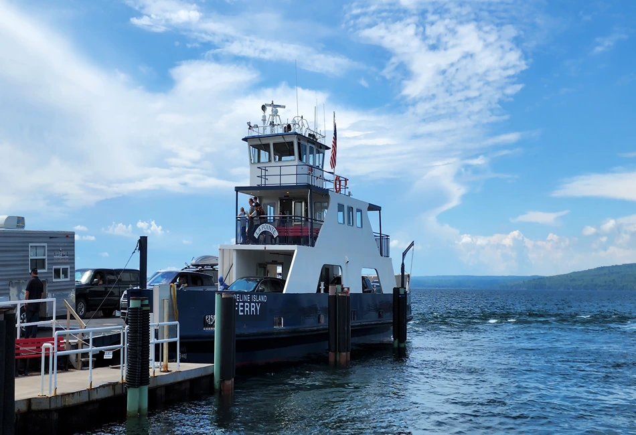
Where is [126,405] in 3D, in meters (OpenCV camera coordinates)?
(-3.29, 3.23, 10.57)

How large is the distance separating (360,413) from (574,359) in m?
11.9

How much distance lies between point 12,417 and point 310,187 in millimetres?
11895

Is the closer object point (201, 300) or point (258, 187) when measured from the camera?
point (201, 300)

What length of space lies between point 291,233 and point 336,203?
98.4 inches

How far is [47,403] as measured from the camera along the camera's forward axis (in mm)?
9297

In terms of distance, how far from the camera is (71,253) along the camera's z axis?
60.2 ft

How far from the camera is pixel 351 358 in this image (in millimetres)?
19828

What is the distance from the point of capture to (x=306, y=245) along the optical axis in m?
18.6

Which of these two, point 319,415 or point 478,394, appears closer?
point 319,415

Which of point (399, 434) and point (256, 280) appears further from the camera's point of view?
point (256, 280)

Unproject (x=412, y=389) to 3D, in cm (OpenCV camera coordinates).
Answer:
(232, 422, 1505)

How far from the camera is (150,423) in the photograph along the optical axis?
34.7 feet

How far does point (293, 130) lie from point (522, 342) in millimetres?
13908

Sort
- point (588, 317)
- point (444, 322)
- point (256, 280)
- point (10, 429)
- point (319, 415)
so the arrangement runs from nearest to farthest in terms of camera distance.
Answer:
point (10, 429) < point (319, 415) < point (256, 280) < point (444, 322) < point (588, 317)

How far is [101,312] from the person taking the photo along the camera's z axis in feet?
62.6

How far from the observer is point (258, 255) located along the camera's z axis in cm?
1978

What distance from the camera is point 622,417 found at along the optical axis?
12.7 m

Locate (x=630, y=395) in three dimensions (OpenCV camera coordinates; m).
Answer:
(7.58, 4.32, 14.89)

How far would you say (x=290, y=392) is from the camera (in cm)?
1396

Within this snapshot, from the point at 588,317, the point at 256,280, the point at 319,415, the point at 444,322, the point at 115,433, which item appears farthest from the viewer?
the point at 588,317

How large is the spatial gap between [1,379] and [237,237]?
1120 centimetres

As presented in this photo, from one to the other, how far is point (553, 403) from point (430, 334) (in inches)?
620
